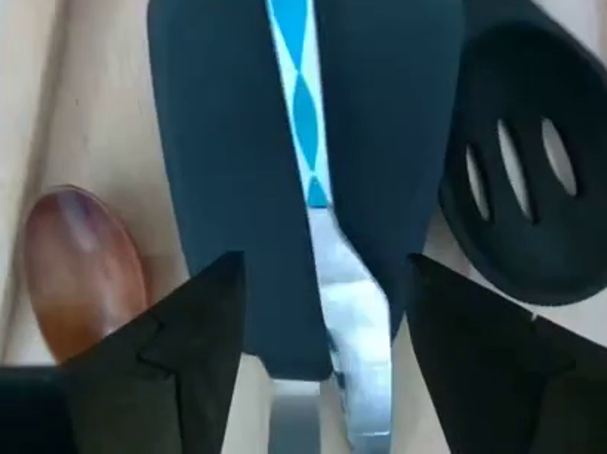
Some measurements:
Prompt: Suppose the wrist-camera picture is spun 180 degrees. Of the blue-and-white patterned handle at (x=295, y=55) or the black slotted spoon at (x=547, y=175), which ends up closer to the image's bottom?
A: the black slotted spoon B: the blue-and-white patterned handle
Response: B

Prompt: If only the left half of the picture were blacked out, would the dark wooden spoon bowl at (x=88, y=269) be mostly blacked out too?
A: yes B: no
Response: A

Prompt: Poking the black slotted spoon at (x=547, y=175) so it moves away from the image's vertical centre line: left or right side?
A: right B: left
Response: B

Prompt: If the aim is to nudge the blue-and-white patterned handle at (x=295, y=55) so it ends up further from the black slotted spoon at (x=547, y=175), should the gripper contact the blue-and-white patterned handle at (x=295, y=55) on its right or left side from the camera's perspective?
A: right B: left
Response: A

